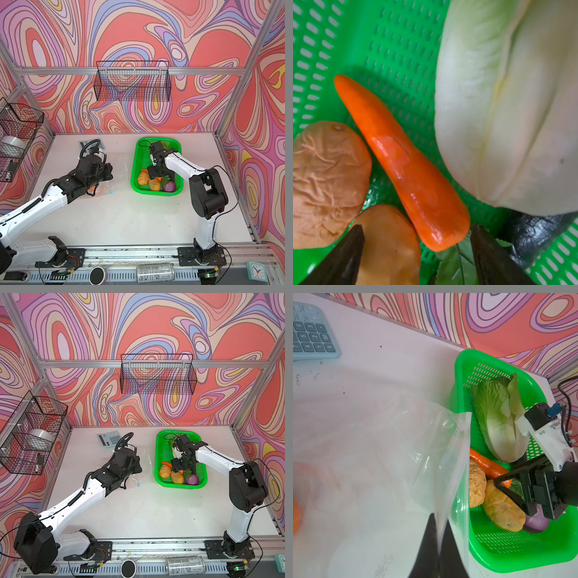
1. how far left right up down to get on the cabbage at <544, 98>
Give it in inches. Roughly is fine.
2 inches to the right / 3 inches up.
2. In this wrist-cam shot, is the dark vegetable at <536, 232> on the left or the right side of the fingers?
Right.
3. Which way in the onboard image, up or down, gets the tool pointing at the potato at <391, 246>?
Down.
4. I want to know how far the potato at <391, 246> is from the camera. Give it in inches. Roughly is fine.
4 inches.
